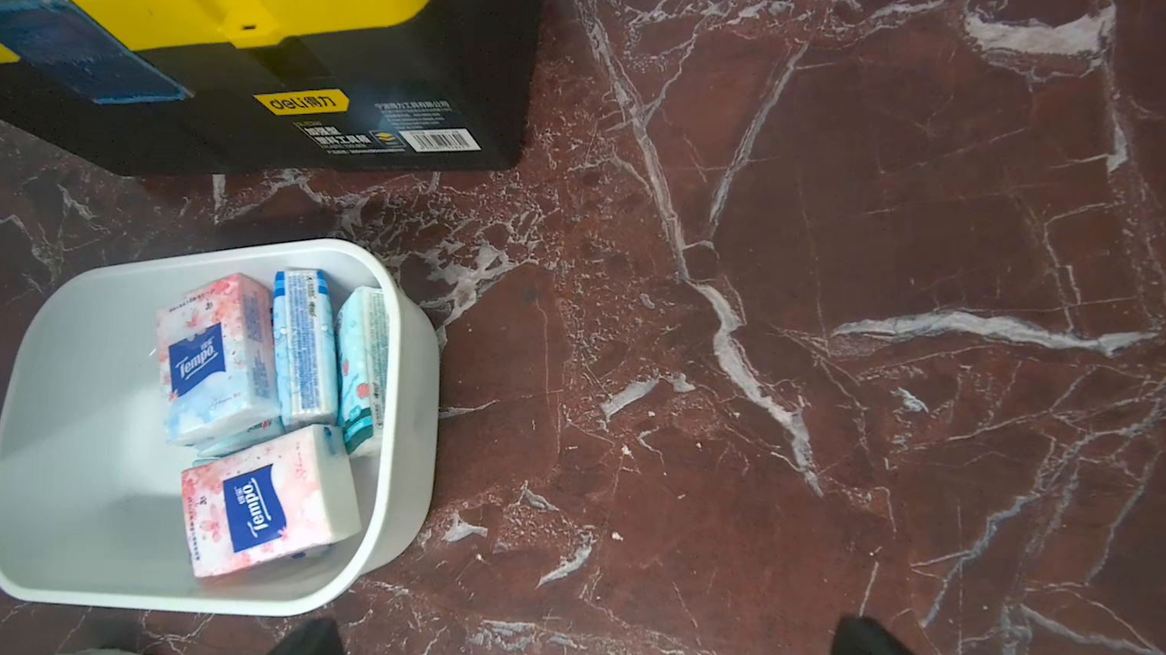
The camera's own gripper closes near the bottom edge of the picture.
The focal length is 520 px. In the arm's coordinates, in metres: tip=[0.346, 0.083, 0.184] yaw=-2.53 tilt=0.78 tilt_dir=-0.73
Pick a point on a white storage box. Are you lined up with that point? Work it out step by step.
White storage box: pixel (81, 498)
Going straight down, the gripper lands at: (662, 562)
Error right in the picture: about -0.346 m
Error up in the picture: about 0.025 m
Picture right, in the arm's axes = (cos(yaw), sin(yaw)) = (cos(-2.53), sin(-2.53)) = (-0.819, -0.574)
Picture up, in the arm's axes = (-sin(yaw), cos(yaw)) = (0.574, -0.819)
Move = error right * picture right + error up * picture up = -0.346 * (-0.819, -0.574) + 0.025 * (0.574, -0.819) = (0.298, 0.178) m
Target = tip + move = (0.346, 0.083) + (0.298, 0.178) = (0.644, 0.261) m
Distance to move = sqrt(0.298^2 + 0.178^2) = 0.347 m
Lined up (within 0.02 m)? 0.347 >= 0.02, so no
